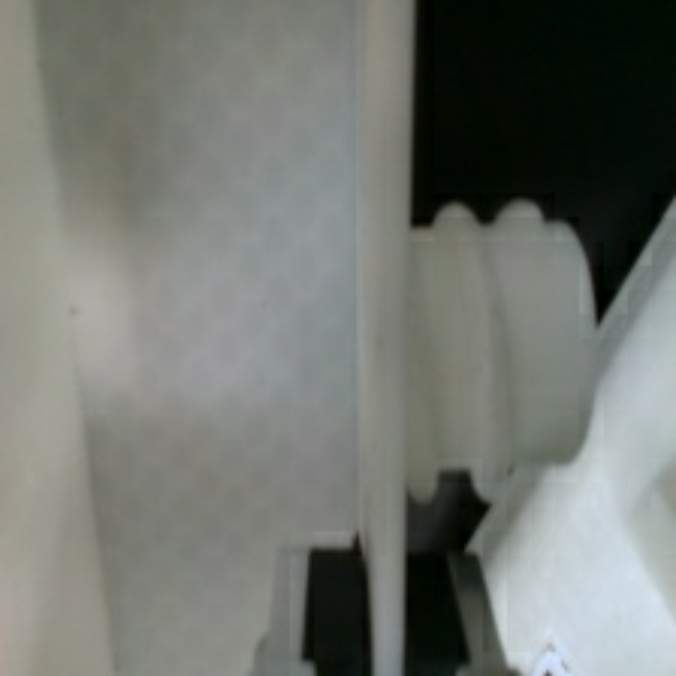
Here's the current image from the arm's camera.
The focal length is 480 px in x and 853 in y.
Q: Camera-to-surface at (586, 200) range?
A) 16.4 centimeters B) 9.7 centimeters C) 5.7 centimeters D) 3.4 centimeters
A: B) 9.7 centimeters
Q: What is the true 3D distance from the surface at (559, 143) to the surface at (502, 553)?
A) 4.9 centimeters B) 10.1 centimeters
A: A) 4.9 centimeters
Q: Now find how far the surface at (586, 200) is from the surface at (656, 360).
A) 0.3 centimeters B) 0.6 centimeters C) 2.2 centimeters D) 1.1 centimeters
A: C) 2.2 centimeters
